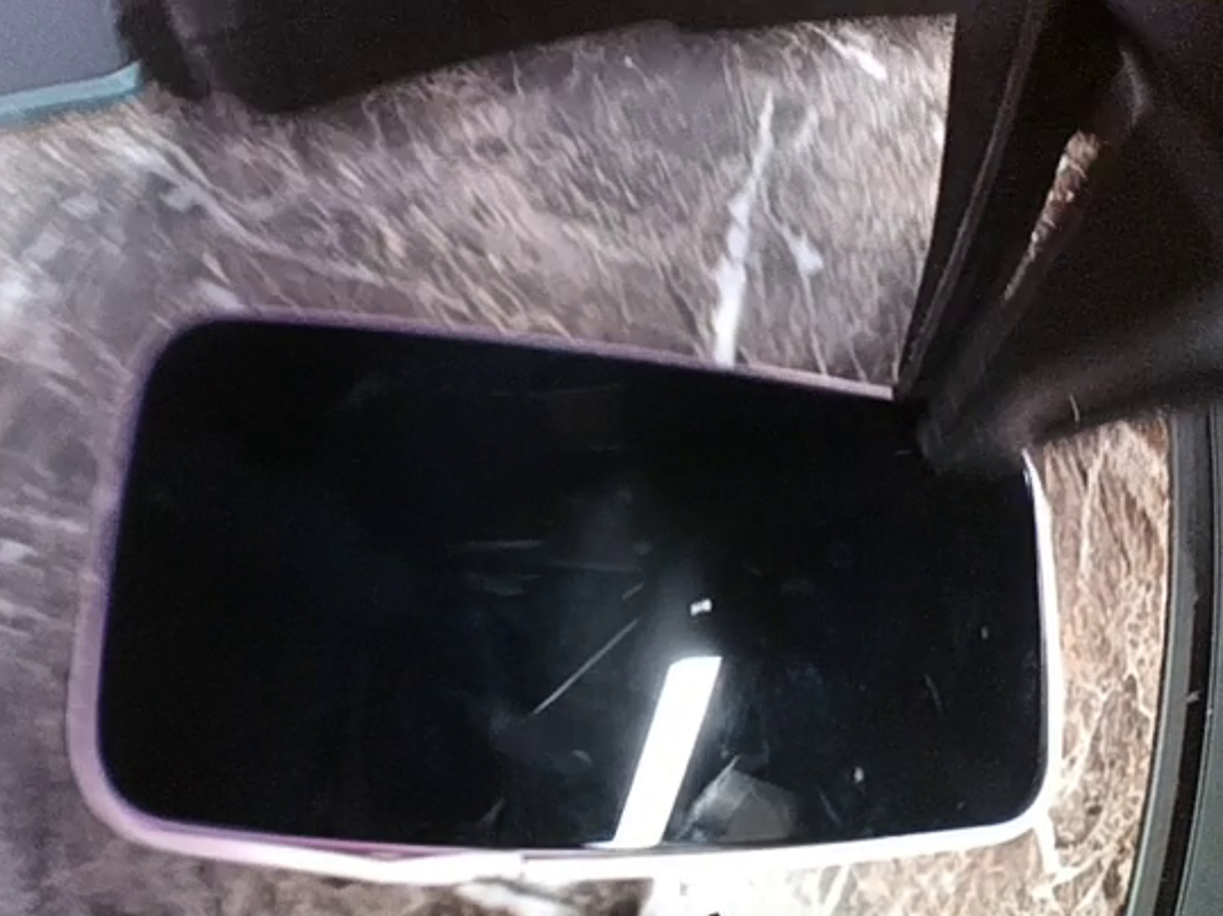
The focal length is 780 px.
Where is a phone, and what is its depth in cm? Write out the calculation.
Pixel: (444, 596)
Opposite edges: (552, 857), (594, 352)
Span in pixels = √((594 − 552)² + (857 − 352)²) = 507 px
Real span ≈ 7.1 cm
Depth = focal length × real span ÷ span in pixels = 780 × 7.1 ÷ 507 = 10.9 cm
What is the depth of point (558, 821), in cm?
9.6
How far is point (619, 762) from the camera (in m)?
0.100
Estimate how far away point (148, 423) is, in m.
0.094
